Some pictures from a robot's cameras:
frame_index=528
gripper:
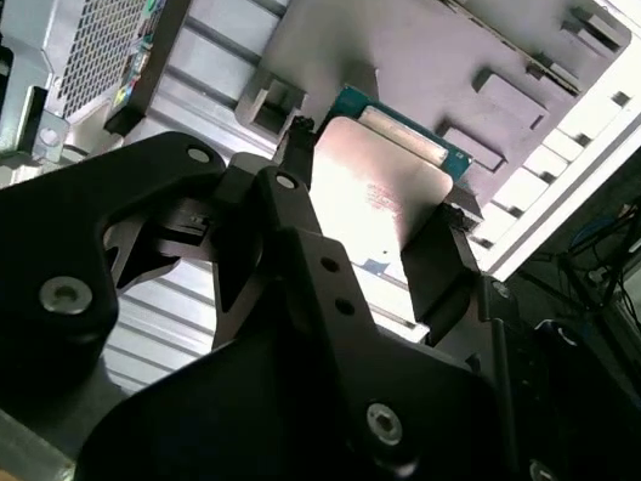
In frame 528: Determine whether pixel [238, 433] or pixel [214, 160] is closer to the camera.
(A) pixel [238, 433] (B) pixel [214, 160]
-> A
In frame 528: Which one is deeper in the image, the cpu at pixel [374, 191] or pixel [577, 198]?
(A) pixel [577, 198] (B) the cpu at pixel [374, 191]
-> A
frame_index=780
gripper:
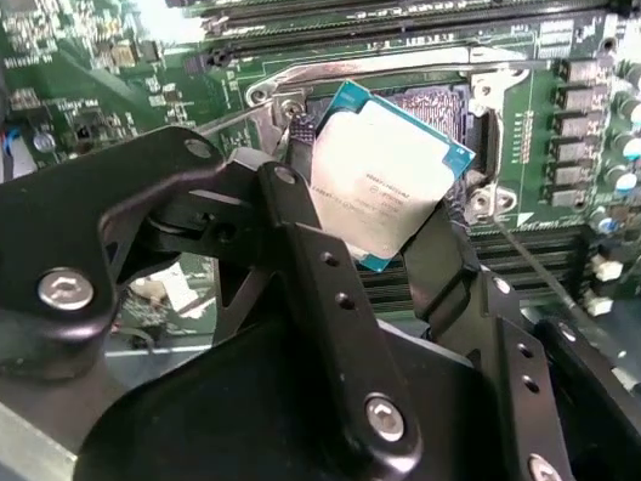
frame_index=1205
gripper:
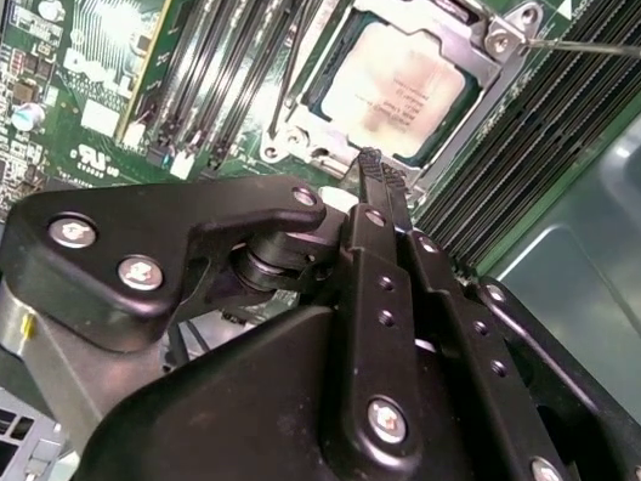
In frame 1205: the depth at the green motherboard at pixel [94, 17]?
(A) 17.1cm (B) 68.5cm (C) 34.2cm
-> A
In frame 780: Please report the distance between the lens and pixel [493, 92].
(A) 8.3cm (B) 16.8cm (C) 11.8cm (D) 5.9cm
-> B
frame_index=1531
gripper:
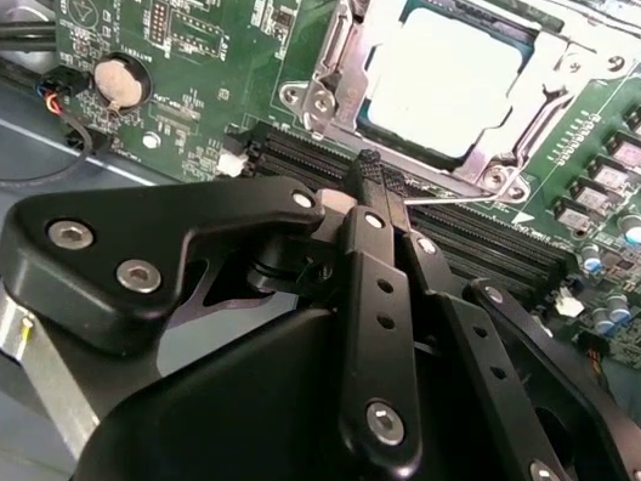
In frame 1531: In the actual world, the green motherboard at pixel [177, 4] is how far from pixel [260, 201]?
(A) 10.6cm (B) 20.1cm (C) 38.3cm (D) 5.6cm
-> A
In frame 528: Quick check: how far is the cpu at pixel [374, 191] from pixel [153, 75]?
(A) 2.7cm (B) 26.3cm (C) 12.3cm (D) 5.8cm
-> B
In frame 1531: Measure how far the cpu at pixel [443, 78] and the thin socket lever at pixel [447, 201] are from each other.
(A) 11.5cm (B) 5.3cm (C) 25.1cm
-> B
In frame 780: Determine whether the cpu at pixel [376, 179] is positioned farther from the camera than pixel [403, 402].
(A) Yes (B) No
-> A
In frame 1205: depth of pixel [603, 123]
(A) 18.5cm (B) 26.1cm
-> A
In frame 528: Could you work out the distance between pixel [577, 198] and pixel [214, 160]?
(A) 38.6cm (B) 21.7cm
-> A
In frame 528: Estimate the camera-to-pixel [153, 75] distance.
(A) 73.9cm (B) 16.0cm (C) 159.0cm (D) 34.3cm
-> D
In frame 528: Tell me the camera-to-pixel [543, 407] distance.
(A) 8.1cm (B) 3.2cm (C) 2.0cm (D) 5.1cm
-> A
